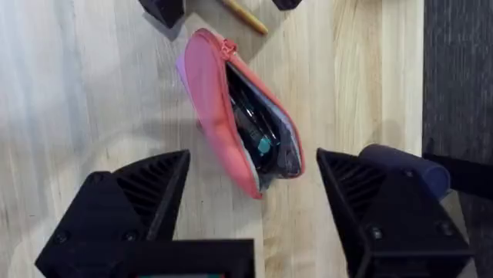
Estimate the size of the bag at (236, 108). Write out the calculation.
True span ~ 22.0 cm
Edges: (192, 36), (278, 177)
Span in the image = sqrt((278 - 192)**2 + (177 - 36)**2) = 165 px
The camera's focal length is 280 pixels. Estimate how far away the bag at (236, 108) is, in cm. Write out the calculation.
Depth = focal length * true span / span in the image = 280 * 22.0 / 165 = 37.3 cm
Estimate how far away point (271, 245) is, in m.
0.459
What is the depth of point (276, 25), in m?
0.424
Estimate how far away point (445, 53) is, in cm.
153.9
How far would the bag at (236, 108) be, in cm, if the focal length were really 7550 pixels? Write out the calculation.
Depth = focal length * true span / span in the image = 7550 * 22.0 / 165 = 1006.7 cm
